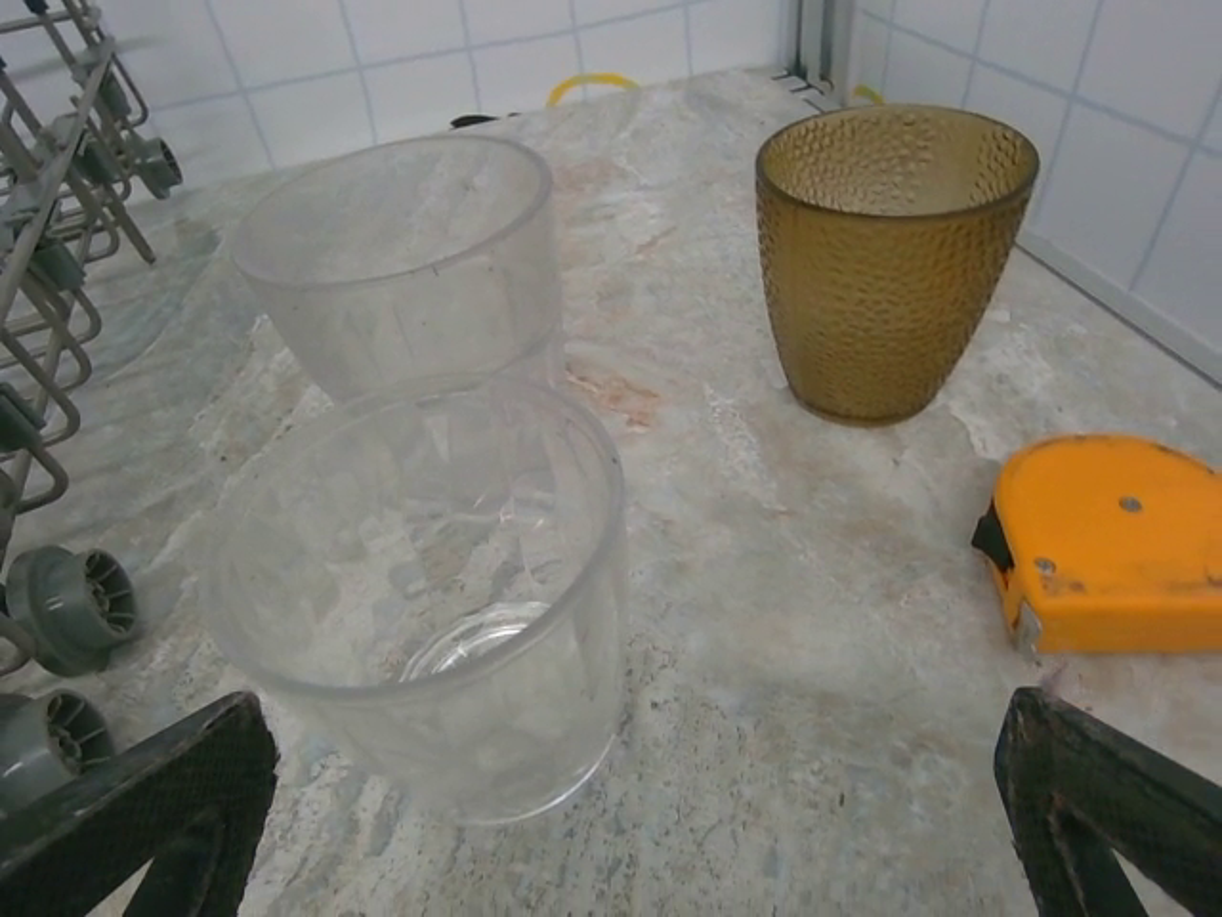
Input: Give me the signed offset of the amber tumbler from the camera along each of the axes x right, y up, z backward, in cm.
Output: [6.8, 5.0, -18.6]
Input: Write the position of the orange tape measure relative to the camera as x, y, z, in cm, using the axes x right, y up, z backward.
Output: [11.7, -2.0, -17.4]
